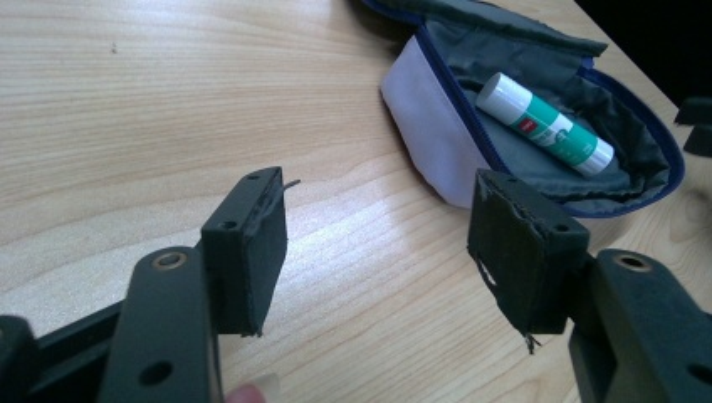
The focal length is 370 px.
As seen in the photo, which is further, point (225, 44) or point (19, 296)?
point (225, 44)

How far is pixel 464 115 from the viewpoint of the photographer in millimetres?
173

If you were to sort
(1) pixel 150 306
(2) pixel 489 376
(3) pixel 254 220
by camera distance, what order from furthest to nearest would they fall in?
(2) pixel 489 376 → (3) pixel 254 220 → (1) pixel 150 306

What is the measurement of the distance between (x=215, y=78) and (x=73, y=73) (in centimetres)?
5.5

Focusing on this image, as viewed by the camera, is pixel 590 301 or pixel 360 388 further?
pixel 360 388

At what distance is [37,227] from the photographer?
4.47 inches

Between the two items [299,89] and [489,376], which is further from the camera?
[299,89]

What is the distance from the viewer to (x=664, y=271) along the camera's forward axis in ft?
0.216

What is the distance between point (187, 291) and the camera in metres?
0.064

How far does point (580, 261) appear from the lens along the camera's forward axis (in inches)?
2.86

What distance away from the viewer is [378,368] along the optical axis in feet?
0.446

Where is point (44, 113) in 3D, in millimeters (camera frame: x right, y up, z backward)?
(-114, 32, -132)

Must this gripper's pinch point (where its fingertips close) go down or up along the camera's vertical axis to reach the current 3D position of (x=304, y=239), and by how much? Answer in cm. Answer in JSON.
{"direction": "down", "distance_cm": 2.0}

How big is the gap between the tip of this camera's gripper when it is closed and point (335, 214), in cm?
5.8

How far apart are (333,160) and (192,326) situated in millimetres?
130

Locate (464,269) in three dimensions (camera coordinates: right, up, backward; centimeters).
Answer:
(5.3, -3.3, -17.8)

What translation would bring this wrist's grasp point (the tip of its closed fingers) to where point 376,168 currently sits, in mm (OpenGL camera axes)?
(6, 12, -81)

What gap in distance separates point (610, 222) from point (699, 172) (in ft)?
0.745

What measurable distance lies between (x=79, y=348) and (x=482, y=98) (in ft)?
0.793

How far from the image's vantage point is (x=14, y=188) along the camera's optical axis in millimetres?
116

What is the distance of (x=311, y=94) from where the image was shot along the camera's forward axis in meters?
0.197

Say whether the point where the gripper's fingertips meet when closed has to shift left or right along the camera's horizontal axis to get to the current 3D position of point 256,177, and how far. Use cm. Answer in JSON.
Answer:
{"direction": "left", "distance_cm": 3.3}

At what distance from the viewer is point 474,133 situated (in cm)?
16.9

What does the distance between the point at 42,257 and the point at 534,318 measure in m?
0.138

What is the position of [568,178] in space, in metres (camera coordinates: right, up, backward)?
(0.145, 0.016, -0.247)

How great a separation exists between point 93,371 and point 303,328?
0.249ft

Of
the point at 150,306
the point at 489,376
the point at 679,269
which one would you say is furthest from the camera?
the point at 679,269
